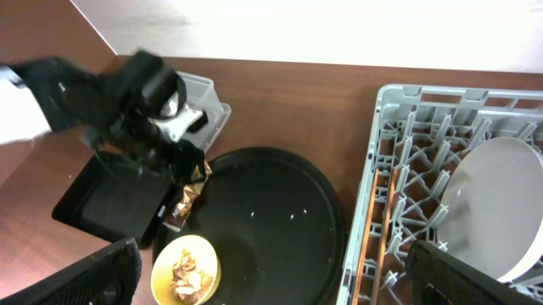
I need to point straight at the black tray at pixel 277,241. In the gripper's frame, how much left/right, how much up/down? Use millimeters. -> right: 13, then down: 281
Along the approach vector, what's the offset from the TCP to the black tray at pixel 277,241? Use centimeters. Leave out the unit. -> 31.0
